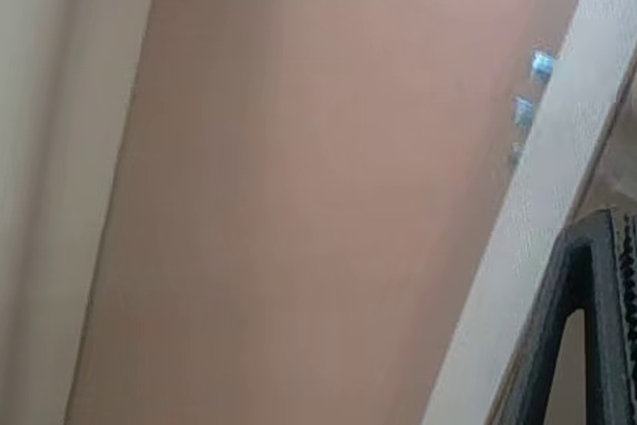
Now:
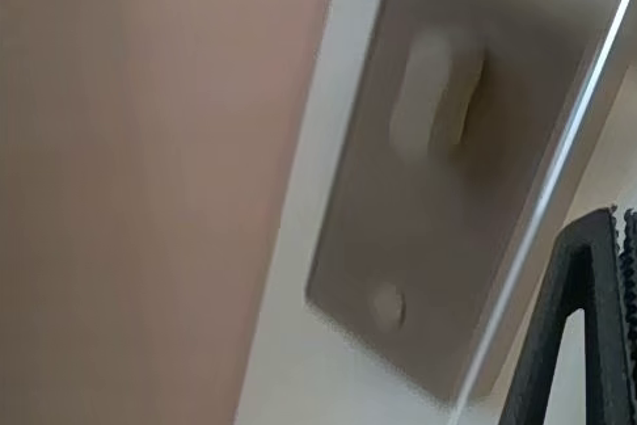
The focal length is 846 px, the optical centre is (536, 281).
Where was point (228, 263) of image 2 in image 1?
out of view
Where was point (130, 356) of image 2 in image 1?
out of view
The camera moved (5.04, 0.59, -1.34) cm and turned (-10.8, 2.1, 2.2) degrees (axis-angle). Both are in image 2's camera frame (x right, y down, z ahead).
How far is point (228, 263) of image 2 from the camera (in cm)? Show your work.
In image 1: out of view, so can't triangulate
Estimated depth ~ 42.4 cm
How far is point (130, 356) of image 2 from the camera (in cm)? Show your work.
In image 1: out of view, so can't triangulate
Estimated depth ~ 50.8 cm
